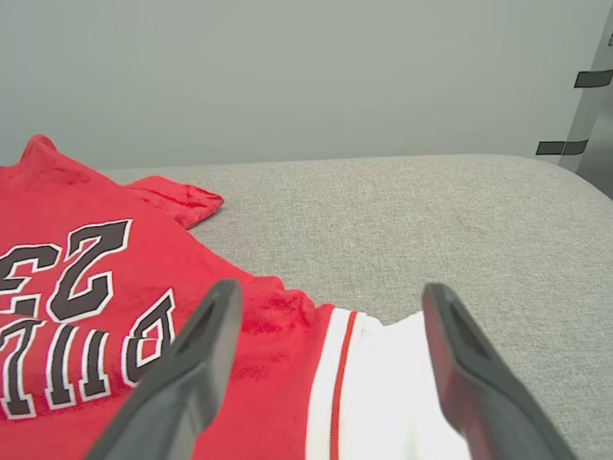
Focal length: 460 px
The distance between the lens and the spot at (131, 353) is 0.215 m.
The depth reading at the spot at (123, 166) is 0.655 m.
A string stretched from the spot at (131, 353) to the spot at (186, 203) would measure 0.155 m.
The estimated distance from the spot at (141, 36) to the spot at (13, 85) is 0.190 m.
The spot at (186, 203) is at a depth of 0.349 m.
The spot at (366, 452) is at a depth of 0.185 m.
